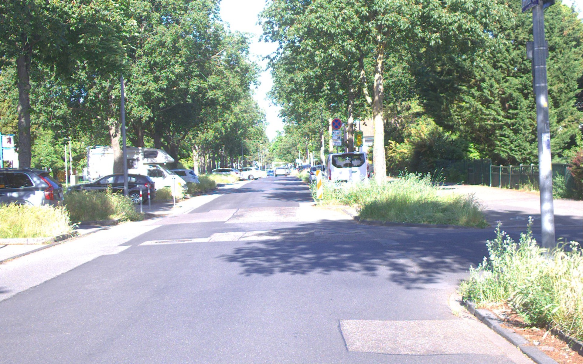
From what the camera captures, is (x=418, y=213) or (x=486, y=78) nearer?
(x=418, y=213)

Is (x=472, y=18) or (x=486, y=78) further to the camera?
(x=486, y=78)

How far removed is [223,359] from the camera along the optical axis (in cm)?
821

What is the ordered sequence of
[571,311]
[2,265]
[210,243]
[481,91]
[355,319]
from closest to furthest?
[571,311] < [355,319] < [2,265] < [210,243] < [481,91]

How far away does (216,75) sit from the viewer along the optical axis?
169ft

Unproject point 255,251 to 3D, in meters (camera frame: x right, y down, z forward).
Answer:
(-0.60, 1.28, 18.30)

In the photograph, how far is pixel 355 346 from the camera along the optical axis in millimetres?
8910

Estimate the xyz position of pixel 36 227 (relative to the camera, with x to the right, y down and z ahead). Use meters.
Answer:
(-5.81, 1.13, 23.85)

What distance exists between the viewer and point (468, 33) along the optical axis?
3621cm

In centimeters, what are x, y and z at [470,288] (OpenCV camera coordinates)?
(213, 129, 1225)

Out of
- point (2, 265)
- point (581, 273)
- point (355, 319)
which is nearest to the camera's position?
point (581, 273)

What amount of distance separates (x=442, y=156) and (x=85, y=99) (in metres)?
21.9

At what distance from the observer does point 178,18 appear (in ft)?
163

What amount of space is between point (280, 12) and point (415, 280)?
2479 cm

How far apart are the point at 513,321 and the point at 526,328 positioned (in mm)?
315

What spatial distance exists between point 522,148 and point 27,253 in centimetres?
2673

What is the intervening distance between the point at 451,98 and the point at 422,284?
3133cm

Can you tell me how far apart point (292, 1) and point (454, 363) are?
91.5 feet

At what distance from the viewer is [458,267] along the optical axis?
49.7 ft

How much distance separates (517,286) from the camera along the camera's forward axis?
29.4 feet

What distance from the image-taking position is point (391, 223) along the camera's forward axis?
1007 inches

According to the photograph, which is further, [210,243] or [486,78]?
[486,78]

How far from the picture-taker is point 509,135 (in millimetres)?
44127
